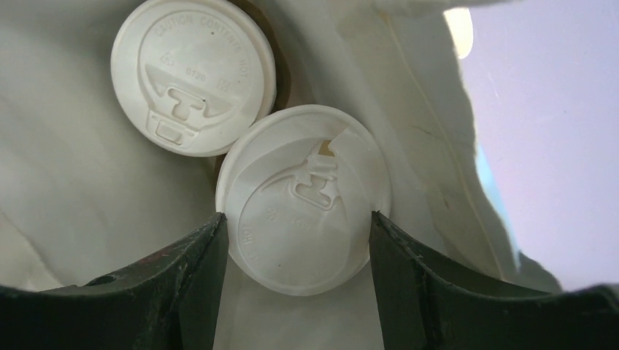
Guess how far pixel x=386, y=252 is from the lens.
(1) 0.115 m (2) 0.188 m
1
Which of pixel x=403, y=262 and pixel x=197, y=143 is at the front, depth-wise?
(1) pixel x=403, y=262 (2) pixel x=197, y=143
1
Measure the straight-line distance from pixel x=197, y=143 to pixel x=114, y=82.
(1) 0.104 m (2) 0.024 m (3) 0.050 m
3
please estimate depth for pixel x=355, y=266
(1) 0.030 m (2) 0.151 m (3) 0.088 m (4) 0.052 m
2
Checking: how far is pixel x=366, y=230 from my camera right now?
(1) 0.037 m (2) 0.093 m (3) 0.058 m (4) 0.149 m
4
